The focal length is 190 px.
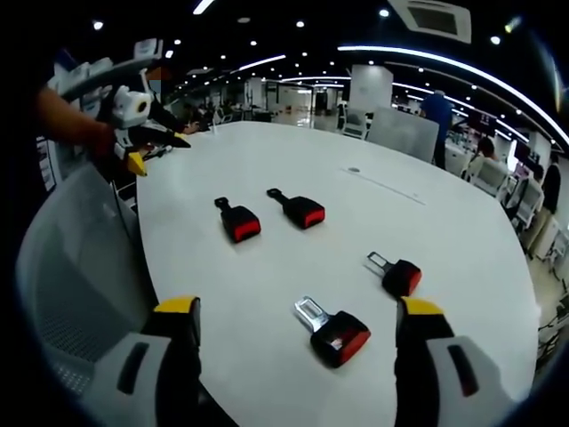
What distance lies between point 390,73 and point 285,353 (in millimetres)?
6487

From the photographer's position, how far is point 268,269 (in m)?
0.247

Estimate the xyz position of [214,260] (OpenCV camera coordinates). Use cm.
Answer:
(-11.3, 6.1, 25.5)

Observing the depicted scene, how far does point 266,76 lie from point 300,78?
1.299 m

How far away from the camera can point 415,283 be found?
19.7 cm

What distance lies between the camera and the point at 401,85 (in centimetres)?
435.3

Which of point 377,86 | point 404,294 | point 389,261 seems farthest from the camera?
point 377,86

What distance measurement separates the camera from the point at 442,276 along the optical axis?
226mm

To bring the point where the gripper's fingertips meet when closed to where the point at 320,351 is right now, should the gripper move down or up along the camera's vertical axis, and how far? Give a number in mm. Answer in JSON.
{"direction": "down", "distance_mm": 68}

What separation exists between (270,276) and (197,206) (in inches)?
9.51

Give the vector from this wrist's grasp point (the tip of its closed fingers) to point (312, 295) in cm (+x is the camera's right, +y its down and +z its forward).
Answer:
(2.2, 3.3, 9.0)

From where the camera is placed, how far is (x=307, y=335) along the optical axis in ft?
0.564

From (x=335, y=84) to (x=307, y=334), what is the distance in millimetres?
7051

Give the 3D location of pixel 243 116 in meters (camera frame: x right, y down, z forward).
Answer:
(-1.544, -3.272, 5.238)

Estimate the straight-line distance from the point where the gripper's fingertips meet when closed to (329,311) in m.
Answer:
0.094

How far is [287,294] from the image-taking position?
0.217 metres

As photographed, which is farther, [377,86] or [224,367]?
[377,86]

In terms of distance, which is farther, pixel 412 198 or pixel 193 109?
pixel 193 109

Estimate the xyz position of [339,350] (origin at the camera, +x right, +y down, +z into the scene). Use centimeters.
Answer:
(4.3, 11.9, 13.5)

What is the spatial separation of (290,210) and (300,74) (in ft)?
24.288

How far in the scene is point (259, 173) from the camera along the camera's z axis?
520 mm

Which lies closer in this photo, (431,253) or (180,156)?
(431,253)

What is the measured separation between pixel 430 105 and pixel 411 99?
14.995 ft

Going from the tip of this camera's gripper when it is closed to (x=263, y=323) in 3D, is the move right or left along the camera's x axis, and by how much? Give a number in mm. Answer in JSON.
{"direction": "left", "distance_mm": 35}

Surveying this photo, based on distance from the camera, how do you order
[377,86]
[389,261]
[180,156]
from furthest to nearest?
[377,86], [180,156], [389,261]

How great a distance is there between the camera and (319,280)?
0.770 ft

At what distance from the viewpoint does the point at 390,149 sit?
3.075ft
